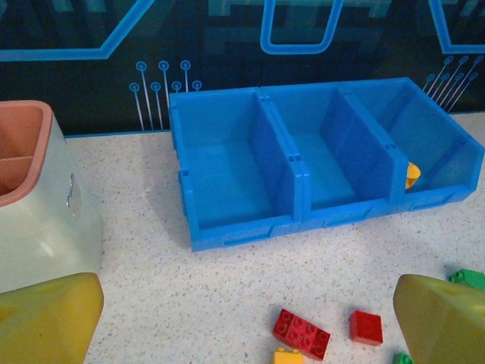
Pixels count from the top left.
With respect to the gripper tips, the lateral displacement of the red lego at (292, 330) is 55 millimeters right.
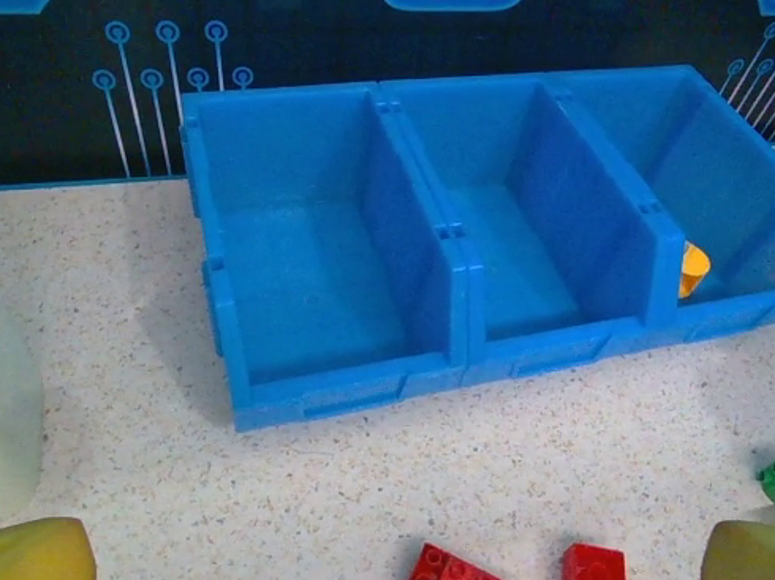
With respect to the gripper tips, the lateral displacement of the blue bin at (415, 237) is 12 millimeters right.
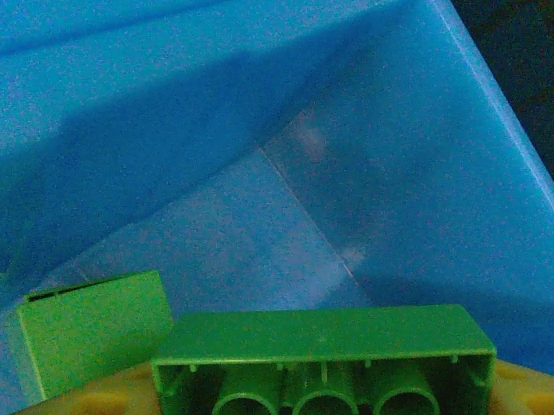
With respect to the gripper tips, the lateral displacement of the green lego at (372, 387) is 9 millimeters right.
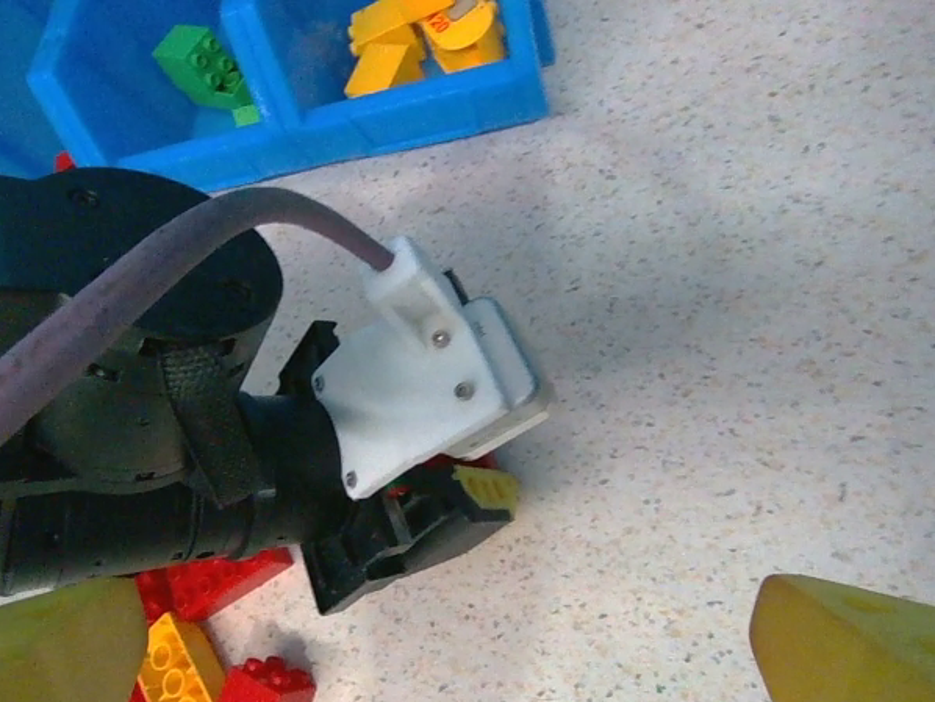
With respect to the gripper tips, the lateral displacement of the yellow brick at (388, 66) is 33 millimeters left.
